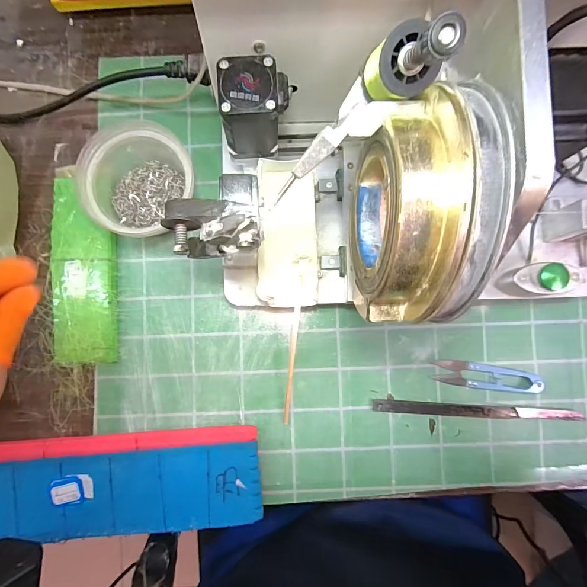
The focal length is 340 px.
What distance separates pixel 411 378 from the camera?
33.5cm

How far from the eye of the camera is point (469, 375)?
13.23 inches

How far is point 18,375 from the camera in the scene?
31.8 cm

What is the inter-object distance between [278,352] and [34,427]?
0.26m

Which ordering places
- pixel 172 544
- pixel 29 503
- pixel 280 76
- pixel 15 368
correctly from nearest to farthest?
pixel 280 76, pixel 29 503, pixel 15 368, pixel 172 544

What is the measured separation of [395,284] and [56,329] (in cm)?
31.7

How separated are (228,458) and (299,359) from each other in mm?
113

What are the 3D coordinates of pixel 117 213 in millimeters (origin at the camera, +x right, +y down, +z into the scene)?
(-169, -74, 321)

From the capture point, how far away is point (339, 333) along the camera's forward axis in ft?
1.11

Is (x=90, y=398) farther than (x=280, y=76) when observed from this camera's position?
Yes

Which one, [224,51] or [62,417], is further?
[62,417]

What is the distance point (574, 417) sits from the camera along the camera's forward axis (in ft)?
1.10

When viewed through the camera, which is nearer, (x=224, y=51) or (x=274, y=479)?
(x=224, y=51)

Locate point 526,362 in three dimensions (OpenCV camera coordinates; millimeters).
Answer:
(227, 71, 344)

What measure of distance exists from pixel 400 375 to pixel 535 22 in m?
0.27

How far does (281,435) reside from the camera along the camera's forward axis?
0.32 m

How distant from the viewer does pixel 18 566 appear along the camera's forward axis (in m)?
0.20

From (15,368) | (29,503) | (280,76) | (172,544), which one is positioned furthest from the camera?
(172,544)

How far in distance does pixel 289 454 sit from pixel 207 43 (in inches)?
13.61

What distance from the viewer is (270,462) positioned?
0.32 m

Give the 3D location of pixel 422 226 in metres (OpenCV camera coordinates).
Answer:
(0.056, -0.028, 0.156)

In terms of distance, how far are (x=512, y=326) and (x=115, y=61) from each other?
19.31 inches

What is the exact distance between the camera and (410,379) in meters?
0.34
